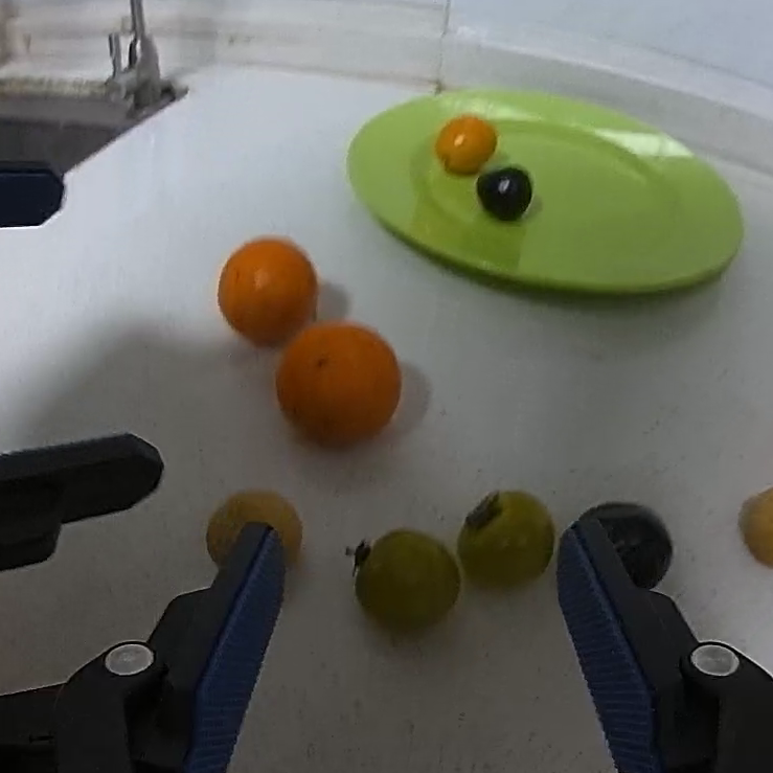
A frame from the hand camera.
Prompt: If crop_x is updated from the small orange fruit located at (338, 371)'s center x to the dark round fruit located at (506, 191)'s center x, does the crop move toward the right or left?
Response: Right.

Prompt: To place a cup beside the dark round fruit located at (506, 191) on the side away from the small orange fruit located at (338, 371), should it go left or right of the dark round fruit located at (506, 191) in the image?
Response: Right.

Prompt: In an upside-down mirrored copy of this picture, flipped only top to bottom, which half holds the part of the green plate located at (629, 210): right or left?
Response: Right.

